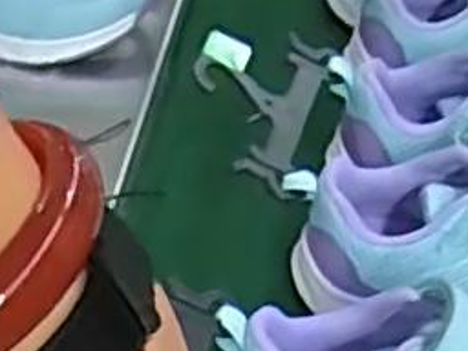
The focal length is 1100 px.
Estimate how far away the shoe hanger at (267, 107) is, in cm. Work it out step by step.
Edge pixels: (293, 32), (245, 172)
True size ≈ 7.1 cm
Size in pixels = √((293 - 245)² + (172 - 32)²) = 148 px
Distance = focal length · true size / size in pixels = 1100 · 7.1 / 148 = 52.8 cm
